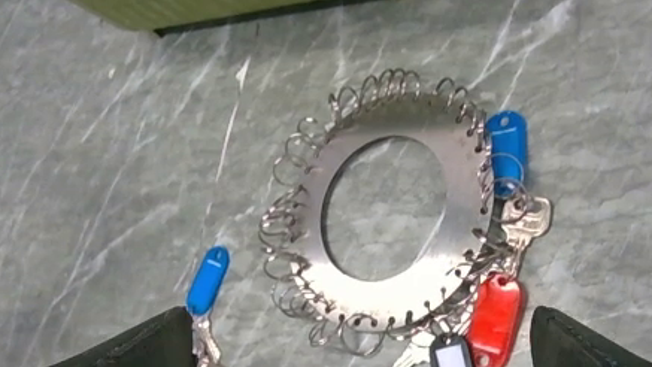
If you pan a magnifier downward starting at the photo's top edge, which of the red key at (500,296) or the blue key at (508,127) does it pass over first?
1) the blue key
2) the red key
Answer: 1
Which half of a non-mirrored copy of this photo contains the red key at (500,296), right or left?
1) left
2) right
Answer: 2
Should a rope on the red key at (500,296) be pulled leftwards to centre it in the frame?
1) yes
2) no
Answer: 1
